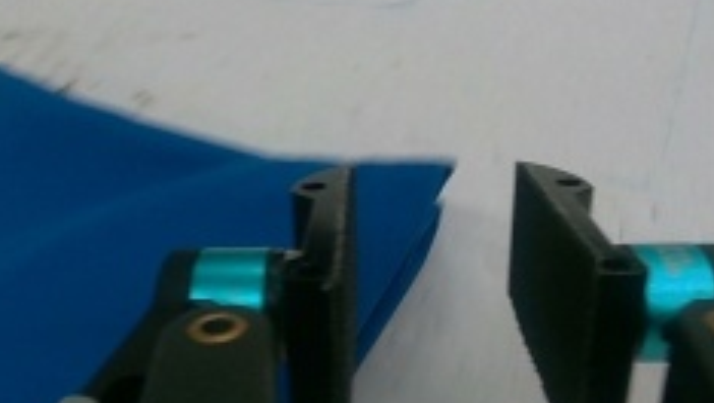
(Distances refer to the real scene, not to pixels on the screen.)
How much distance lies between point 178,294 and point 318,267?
19mm

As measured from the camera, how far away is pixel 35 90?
0.23m

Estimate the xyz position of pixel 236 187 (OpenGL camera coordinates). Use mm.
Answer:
(-32, 4, -180)

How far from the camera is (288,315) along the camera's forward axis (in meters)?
0.08

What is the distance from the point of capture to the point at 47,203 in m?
0.19

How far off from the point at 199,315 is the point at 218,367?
0.01m

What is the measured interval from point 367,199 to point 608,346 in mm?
93

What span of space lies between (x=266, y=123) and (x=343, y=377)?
12.7 cm

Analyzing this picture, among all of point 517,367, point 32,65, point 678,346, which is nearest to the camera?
point 678,346

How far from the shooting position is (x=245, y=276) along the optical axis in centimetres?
8.7

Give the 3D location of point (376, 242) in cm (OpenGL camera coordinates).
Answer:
(0.5, -1.0, -16.1)

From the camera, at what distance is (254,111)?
20.5cm

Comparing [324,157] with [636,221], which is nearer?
[636,221]

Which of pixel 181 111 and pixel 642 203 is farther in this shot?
pixel 181 111

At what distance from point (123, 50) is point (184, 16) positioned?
0.03 m

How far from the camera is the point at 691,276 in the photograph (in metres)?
0.08

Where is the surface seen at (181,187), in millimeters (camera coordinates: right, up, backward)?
(-48, 4, -184)

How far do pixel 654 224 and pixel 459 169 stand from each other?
50 millimetres

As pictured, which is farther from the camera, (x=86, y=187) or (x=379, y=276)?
(x=86, y=187)

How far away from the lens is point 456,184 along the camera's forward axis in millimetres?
175

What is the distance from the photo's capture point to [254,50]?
0.733 ft

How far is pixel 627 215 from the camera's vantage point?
159mm

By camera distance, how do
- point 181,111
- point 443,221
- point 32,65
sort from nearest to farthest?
point 443,221
point 181,111
point 32,65
